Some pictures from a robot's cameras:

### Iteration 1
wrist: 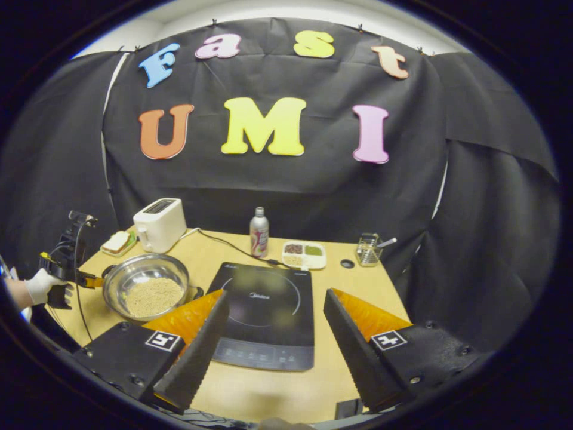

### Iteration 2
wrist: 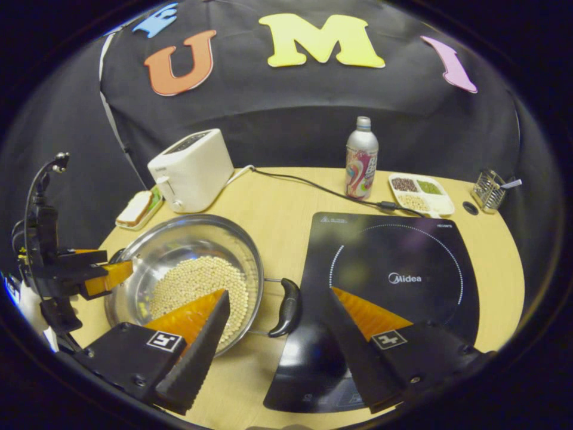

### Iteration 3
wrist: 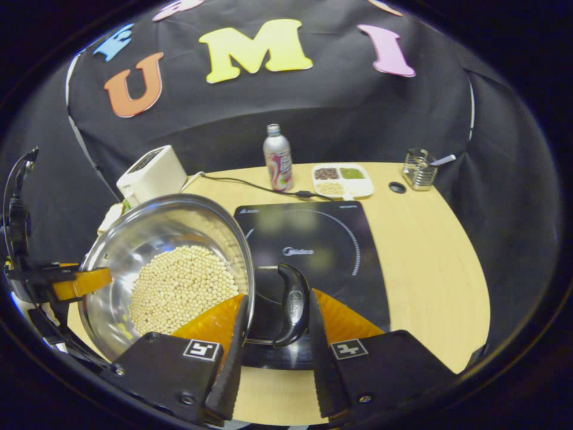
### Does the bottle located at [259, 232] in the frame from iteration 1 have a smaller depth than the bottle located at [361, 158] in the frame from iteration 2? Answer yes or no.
No.

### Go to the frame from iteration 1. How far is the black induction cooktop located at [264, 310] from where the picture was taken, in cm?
Around 39.9cm.

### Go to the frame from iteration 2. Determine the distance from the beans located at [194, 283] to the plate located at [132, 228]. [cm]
Around 31.2cm.

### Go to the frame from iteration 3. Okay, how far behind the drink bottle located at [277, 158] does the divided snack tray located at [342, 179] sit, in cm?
Around 6.9cm.

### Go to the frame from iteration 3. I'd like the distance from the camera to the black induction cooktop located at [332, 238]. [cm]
Around 33.6cm.

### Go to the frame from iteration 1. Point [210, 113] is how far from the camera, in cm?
Around 71.9cm.

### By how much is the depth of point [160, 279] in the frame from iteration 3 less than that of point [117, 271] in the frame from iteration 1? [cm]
15.5cm.

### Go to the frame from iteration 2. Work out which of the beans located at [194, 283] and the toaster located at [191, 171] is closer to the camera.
The beans.

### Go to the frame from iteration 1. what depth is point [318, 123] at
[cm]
Around 74.4cm.

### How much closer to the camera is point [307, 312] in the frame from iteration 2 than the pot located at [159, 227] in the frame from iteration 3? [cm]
3.2cm.

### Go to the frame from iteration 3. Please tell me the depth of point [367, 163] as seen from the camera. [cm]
Around 58.7cm.

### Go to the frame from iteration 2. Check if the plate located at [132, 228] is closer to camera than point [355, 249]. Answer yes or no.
No.

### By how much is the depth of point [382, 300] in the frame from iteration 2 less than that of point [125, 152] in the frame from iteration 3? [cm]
42.5cm.

